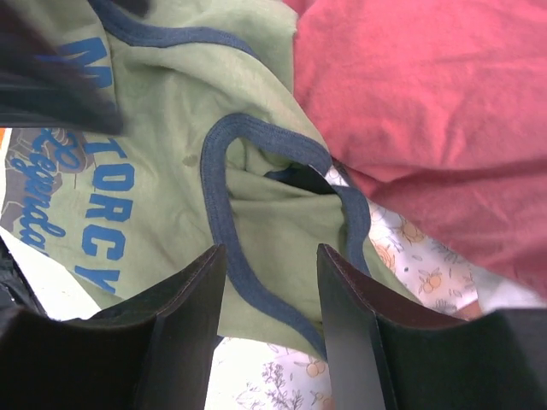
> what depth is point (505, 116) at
About 158 millimetres from the camera.
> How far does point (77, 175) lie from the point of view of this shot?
205 millimetres from the camera.
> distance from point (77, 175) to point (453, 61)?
Around 221 millimetres.
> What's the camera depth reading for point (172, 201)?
The depth is 224 millimetres.
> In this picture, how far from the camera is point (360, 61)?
It's about 183 millimetres away.
